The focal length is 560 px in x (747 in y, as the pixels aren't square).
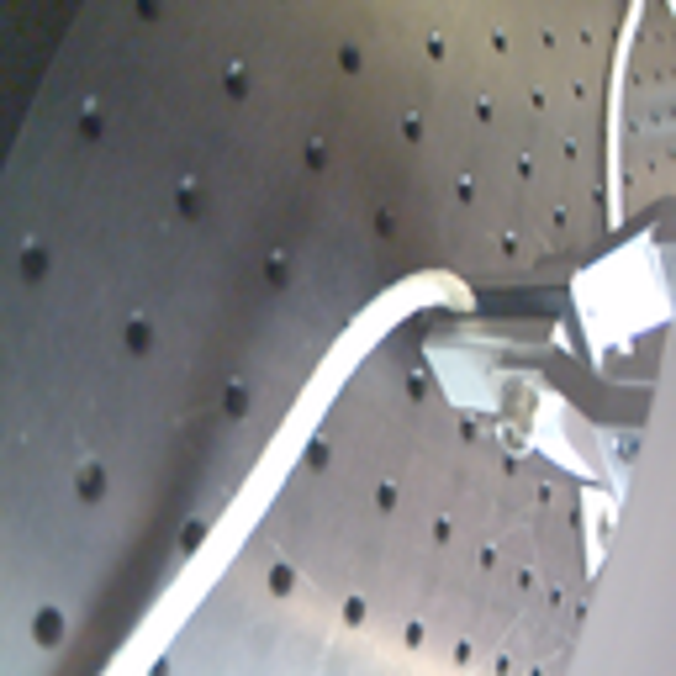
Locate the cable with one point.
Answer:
[298,425]

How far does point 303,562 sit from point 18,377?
7.2cm

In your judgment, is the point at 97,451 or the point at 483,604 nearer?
the point at 97,451

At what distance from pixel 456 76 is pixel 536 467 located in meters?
0.10

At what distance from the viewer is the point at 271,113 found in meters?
0.13

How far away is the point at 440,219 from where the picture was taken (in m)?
0.16

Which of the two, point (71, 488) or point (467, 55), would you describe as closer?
point (71, 488)

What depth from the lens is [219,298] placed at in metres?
0.12

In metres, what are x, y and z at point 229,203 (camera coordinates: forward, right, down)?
(0.121, -0.023, -0.023)

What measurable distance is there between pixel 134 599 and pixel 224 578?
21 mm

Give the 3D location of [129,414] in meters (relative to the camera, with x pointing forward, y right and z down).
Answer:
(0.107, -0.041, 0.011)

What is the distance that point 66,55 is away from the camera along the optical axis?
3.90 inches

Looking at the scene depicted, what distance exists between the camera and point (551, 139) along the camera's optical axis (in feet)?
0.64

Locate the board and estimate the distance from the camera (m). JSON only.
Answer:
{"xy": [187, 240], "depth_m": 0.115}

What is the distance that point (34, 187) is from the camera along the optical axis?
0.10 metres

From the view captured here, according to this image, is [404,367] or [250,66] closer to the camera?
[250,66]

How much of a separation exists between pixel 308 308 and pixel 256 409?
0.02 metres

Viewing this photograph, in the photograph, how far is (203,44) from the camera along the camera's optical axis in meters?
0.12

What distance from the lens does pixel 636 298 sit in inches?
4.67
